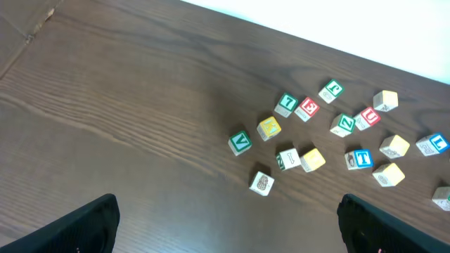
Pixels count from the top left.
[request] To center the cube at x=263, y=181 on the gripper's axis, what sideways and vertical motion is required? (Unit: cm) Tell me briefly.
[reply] Move 6.0 cm to the right and 17.5 cm down.
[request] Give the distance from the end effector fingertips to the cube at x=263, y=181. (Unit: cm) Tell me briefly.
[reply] About 29.4 cm from the cube at x=263, y=181.
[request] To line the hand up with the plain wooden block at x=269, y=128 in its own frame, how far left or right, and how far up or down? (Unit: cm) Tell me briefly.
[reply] It's 7.6 cm to the right and 11.1 cm down.
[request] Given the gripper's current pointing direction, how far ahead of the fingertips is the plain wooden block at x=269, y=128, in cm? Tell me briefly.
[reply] Close to 29.3 cm.
